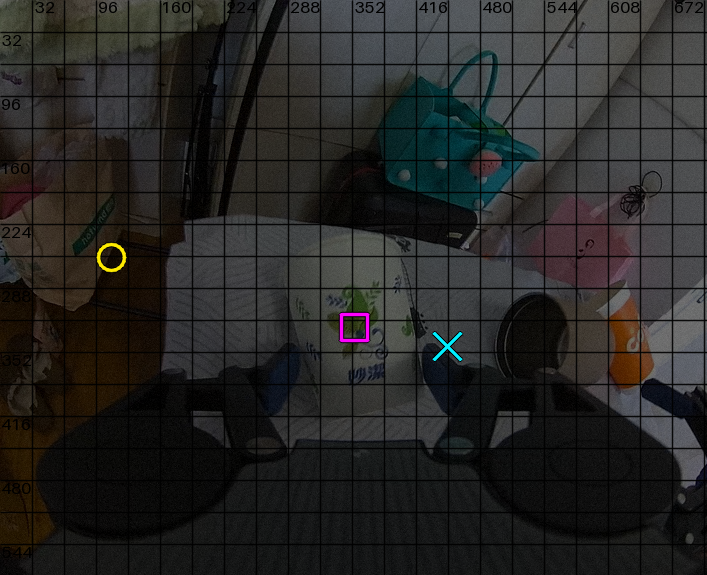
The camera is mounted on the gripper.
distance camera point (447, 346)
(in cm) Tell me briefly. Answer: The estimated depth of point (447, 346) from the camera is 23.2 cm.
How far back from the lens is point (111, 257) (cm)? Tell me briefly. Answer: Relative to the camera, point (111, 257) sits at a depth of 80.1 cm.
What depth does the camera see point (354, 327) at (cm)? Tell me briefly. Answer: Point (354, 327) lies at roughly 14.0 cm from the camera.
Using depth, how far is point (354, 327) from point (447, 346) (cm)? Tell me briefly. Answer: Straight-line distance, point (354, 327) to point (447, 346): 11.8 cm.
